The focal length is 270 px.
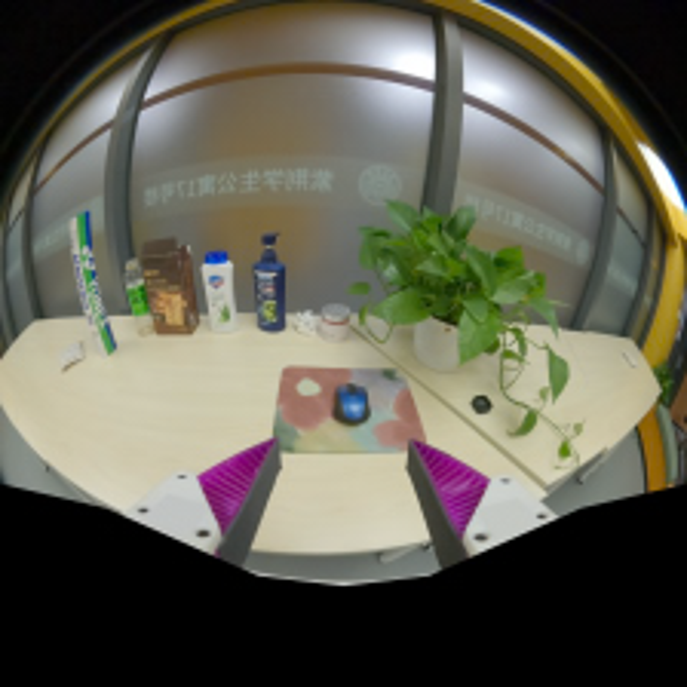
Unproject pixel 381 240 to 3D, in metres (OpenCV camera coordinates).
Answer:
(0.084, -0.226, 0.562)

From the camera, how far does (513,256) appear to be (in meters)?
0.409

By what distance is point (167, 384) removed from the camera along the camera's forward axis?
0.461 meters

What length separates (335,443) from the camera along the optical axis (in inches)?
16.07

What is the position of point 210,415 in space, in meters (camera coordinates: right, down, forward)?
(-0.237, 0.129, 0.420)

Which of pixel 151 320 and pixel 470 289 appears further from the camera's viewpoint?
pixel 151 320

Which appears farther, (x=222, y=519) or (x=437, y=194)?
(x=437, y=194)

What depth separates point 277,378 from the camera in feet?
1.710

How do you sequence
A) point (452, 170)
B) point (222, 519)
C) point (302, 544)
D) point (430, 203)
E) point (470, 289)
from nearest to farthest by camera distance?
point (222, 519), point (302, 544), point (470, 289), point (452, 170), point (430, 203)

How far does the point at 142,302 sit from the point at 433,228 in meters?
0.711

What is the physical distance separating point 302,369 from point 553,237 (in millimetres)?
1045

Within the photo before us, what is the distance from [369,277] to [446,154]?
44.1 centimetres

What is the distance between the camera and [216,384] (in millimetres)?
484

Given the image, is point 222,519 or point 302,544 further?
point 302,544

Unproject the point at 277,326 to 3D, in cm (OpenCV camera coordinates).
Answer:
(-16.3, -3.9, 64.4)

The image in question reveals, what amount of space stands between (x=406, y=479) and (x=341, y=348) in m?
0.348

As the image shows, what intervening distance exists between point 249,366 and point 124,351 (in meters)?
0.380

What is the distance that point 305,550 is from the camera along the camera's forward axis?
0.259 metres

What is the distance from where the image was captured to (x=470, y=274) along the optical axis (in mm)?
459

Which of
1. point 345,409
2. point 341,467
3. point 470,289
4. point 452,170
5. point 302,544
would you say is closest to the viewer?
point 302,544

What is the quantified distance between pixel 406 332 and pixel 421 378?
187 millimetres

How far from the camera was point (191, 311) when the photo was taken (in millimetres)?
602

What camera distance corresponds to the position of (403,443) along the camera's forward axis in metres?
0.418
